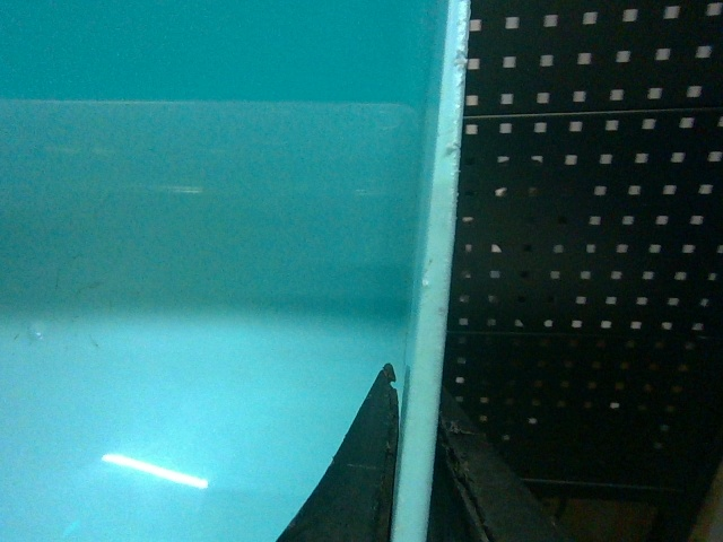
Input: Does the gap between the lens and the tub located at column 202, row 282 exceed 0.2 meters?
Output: nope
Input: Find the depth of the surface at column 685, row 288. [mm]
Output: 597 millimeters
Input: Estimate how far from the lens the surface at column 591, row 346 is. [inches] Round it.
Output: 24 inches
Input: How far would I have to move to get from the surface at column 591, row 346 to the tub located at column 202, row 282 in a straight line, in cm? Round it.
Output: 57 centimeters
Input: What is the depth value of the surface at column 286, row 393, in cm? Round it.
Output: 16 centimeters
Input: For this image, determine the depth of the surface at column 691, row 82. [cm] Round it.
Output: 48 centimeters
